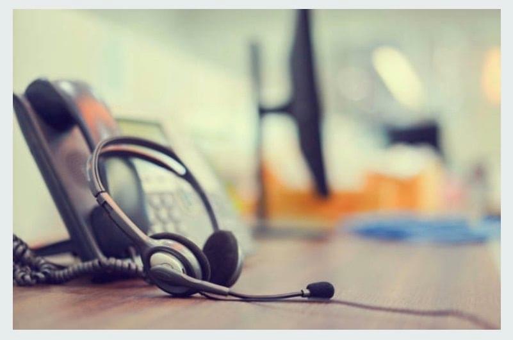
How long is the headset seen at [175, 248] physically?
263 mm
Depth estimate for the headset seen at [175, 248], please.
932 mm
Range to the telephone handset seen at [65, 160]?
1053 mm
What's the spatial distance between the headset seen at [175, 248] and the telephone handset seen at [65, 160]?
194 mm
